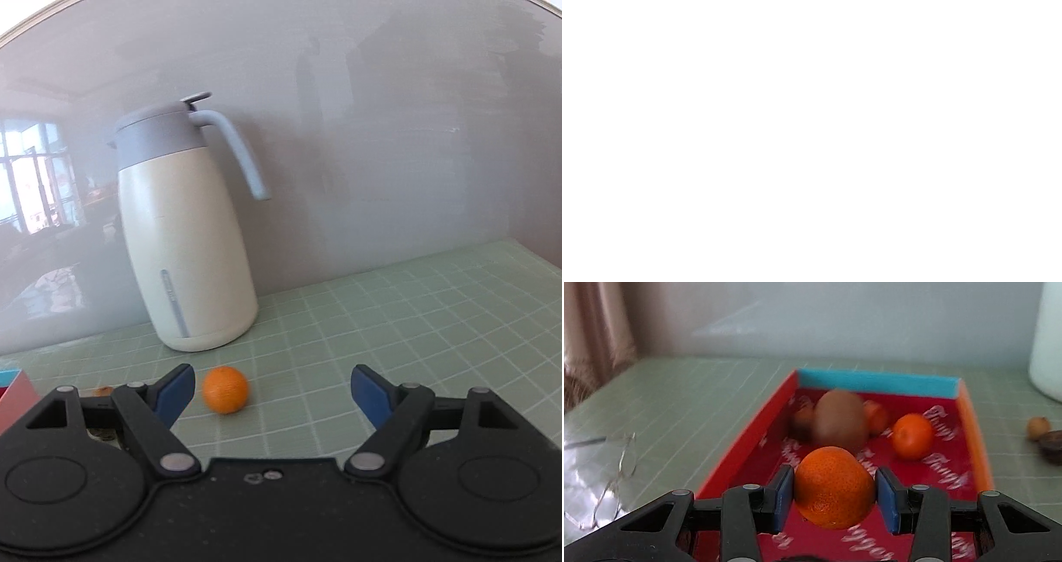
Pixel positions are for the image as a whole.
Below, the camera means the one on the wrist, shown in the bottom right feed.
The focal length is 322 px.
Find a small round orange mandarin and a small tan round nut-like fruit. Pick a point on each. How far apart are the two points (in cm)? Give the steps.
Small round orange mandarin: pixel (913, 436), depth ≈ 25.9 cm
Small tan round nut-like fruit: pixel (1038, 428), depth ≈ 27.6 cm
Difference in the image plane ≈ 13.9 cm
Depth difference = 27.6 − 25.9 = 1.7 cm
Straight-line distance = √(difference in the image plane² + depth difference²) = √(13.9² + 1.7²) = 14.0 cm
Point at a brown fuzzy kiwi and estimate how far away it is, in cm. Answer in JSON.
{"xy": [839, 421], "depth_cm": 26.1}
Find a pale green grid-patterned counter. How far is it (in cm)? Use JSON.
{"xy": [716, 390], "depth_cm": 41.2}
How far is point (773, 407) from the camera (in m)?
0.273
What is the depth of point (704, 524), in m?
0.089
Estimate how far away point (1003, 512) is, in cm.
8.3
